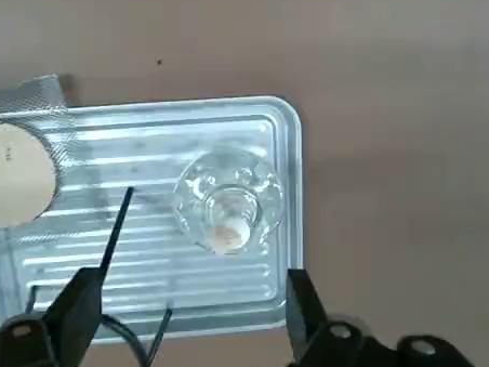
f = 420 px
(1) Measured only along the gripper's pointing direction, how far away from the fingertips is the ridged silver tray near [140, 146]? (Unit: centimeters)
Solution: 17.5cm.
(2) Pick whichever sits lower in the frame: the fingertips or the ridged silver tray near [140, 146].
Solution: The fingertips.
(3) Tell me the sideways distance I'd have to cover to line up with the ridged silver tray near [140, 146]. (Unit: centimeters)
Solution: Left: 5.5cm.
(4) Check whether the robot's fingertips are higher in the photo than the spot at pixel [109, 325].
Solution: Yes.
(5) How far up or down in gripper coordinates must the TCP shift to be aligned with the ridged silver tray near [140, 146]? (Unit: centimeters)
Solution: Up: 2.9cm.
